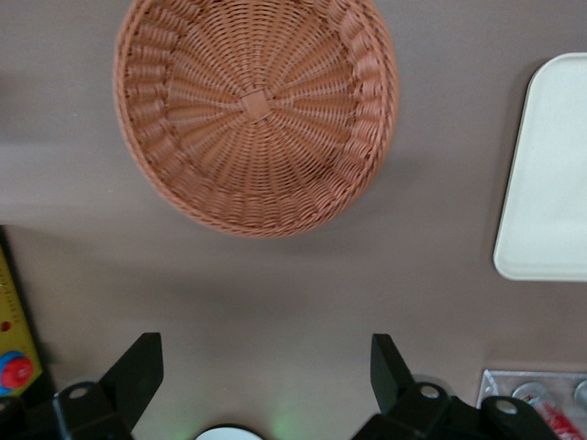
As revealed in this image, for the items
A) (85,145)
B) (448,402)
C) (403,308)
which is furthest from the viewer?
(403,308)

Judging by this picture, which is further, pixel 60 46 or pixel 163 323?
pixel 163 323

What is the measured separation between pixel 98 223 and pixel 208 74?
0.847 feet

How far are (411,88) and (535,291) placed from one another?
319mm

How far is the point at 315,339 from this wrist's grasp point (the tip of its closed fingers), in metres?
0.39

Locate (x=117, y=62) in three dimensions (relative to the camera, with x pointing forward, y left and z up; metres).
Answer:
(0.355, 0.179, 0.163)

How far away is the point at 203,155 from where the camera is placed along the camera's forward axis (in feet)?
1.41

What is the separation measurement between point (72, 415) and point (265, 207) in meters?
0.35

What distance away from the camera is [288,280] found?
0.50 m

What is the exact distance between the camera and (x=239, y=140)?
41.9cm

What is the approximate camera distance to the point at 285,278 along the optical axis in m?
0.50

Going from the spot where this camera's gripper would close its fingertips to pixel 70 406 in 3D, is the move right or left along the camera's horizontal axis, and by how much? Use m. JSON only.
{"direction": "left", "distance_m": 0.050}

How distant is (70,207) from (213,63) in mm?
282

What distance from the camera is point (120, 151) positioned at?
44.9cm

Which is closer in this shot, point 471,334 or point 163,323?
point 471,334

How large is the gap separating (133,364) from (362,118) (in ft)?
1.11

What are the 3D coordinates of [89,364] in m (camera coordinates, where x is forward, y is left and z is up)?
(0.584, 0.342, -0.231)

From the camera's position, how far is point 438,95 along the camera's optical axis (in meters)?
0.40

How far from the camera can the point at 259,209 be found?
1.416ft

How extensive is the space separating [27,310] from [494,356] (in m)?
0.71

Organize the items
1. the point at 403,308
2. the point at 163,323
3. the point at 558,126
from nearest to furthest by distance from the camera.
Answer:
the point at 558,126
the point at 403,308
the point at 163,323

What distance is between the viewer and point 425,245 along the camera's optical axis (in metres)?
0.46

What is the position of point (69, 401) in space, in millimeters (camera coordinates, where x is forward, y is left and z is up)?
(99, 64, -50)

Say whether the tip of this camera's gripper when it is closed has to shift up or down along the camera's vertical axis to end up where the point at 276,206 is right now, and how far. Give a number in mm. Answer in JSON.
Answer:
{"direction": "up", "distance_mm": 74}

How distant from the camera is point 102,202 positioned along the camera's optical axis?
47.6 centimetres

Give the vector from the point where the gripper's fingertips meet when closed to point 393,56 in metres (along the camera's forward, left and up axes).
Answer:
(0.172, -0.104, 0.212)
